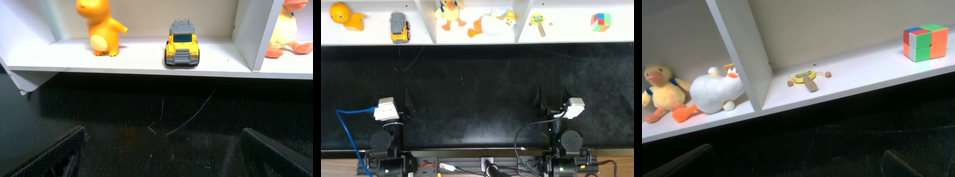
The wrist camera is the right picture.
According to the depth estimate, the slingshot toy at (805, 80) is 0.362 m from the camera.
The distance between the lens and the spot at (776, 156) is 0.335 m.
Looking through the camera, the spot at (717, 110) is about 0.355 m away.
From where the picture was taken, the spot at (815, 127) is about 0.377 m away.
